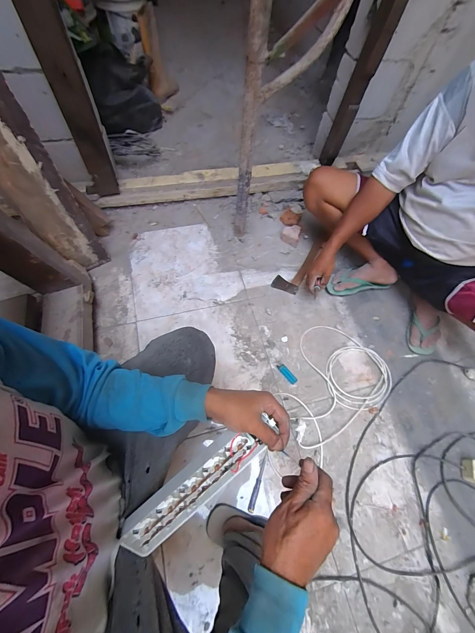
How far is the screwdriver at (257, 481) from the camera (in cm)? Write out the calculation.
Edge pixels: (265, 454), (249, 513)
Physical size parallel to the image plane ≈ 16.3 cm
Apparent size = √((265 − 249)² + (513 − 454)²) = 61 px
Focal length ≈ 260 px
Depth = focal length × physical size / apparent size = 260 × 16.3 / 61 = 69.5 cm
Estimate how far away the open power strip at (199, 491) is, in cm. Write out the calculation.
Edge pixels: (126, 547), (250, 435)
Physical size parallel to the image plane ≈ 24.8 cm
Apparent size = √((250 − 126)² + (547 − 435)²) = 167 px
Depth = focal length × physical size / apparent size = 260 × 24.8 / 167 = 38.6 cm
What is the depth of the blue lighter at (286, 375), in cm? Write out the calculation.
Edge pixels: (278, 364), (295, 383)
Physical size parallel to the image plane ≈ 8.2 cm
Apparent size = √((295 − 278)² + (383 − 364)²) = 25 px
Depth = focal length × physical size / apparent size = 260 × 8.2 / 25 = 85.3 cm
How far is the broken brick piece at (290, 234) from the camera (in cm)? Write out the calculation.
Edge pixels: (294, 225), (294, 247)
Physical size parallel to the image plane ≈ 8.9 cm
Apparent size = 247 − 225 = 22 px
Depth = focal length × physical size / apparent size = 260 × 8.9 / 22 = 105.2 cm
